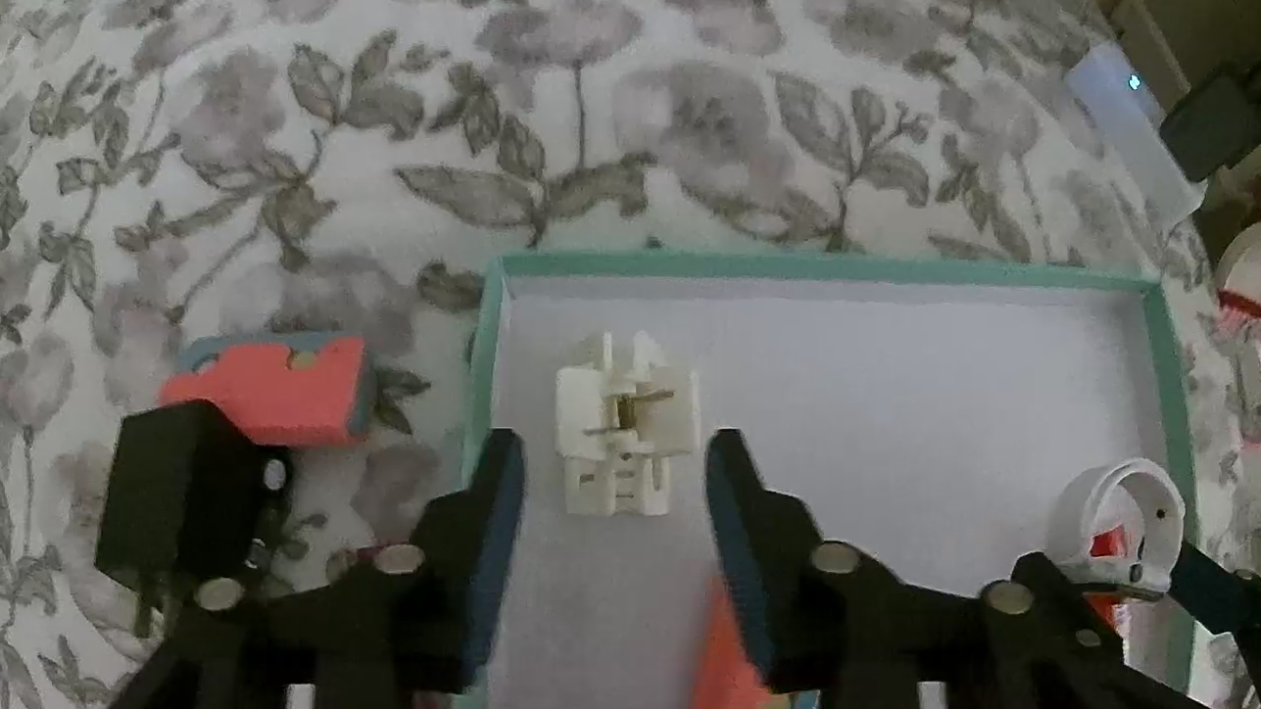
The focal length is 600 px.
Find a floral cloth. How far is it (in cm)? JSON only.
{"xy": [282, 113], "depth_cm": 22.7}
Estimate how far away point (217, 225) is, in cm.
20.6
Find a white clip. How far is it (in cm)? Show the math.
Location: (625, 408)
Opposite edges: (626, 350), (629, 511)
Apparent size = sqrt((629 - 626)^2 + (511 - 350)^2) = 161 px
Actual size: about 4.3 cm
Distance from the camera = focal length * actual size / apparent size = 600 * 4.3 / 161 = 16.0 cm
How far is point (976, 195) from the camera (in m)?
0.23
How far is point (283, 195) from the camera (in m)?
0.21
